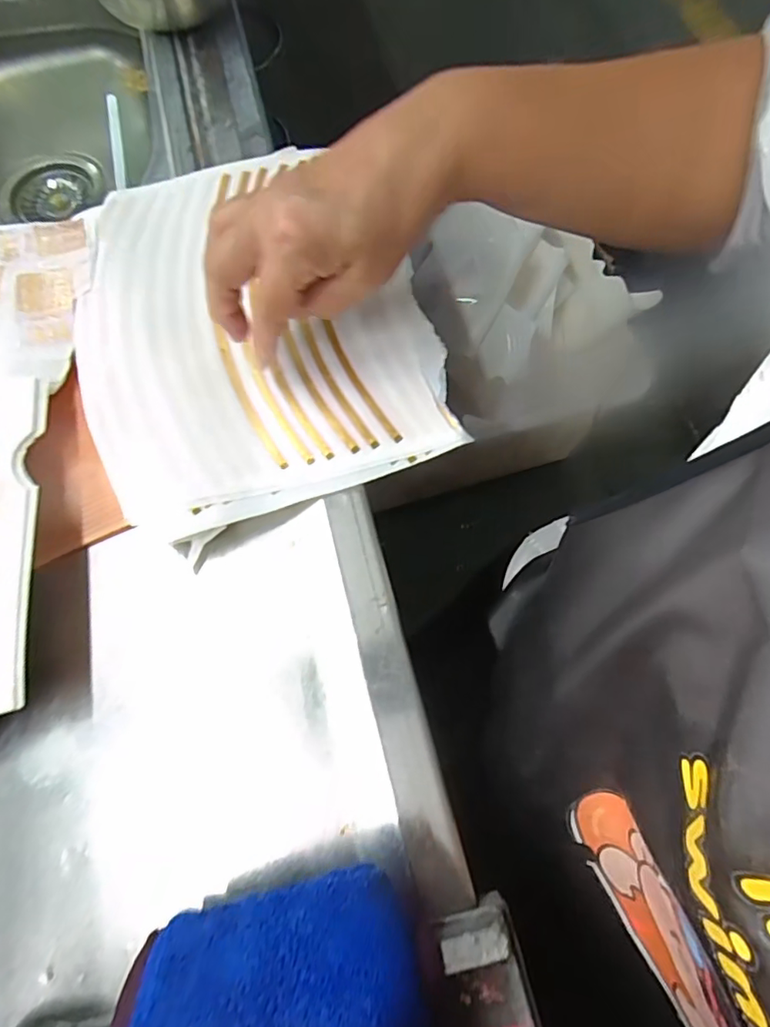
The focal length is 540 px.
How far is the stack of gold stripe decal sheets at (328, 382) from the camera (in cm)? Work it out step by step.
Edge pixels: (79, 388), (410, 283)
Actual span: about 21.8 cm
Span in the image = sqrt((410 - 79)^2 + (388 - 283)^2) = 347 px
Distance from the camera = focal length * actual span / span in the image = 540 * 21.8 / 347 = 33.9 cm
